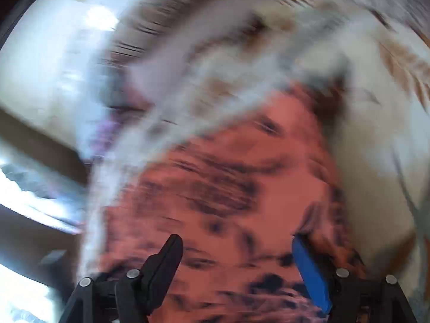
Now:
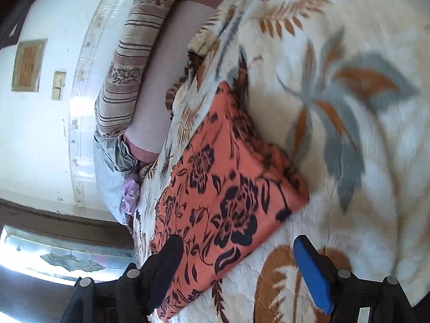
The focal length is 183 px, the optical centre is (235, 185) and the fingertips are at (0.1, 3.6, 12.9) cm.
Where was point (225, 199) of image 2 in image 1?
[256, 286]
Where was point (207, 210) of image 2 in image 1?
[215, 266]
